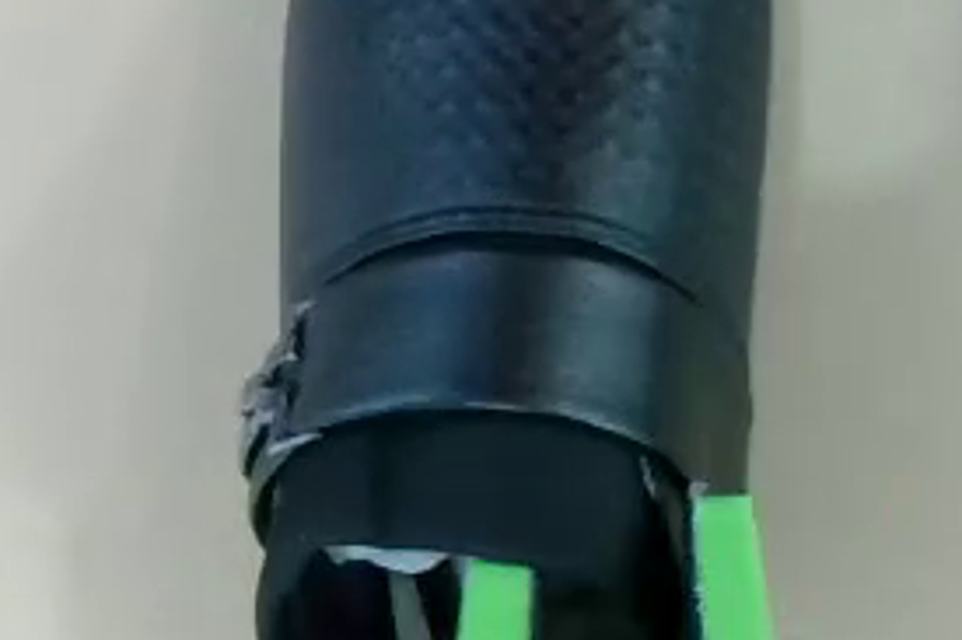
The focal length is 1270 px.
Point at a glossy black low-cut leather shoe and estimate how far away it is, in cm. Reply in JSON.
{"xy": [522, 127], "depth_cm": 15.9}
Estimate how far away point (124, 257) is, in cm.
25.9
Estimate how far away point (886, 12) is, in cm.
22.8
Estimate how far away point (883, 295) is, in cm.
23.7
